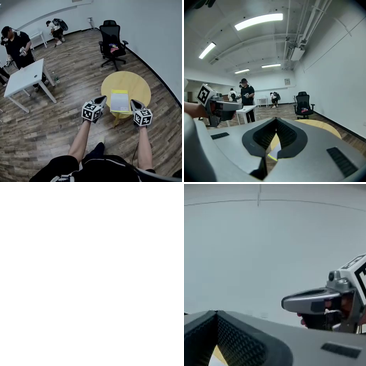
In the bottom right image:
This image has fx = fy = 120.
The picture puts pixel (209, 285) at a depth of 1.73 m.
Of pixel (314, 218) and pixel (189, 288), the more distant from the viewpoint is pixel (314, 218).
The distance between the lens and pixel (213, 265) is 1.71 m.
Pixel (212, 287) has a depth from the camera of 1.74 m.
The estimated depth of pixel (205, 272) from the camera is 1.70 m.
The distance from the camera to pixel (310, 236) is 1.94 m.
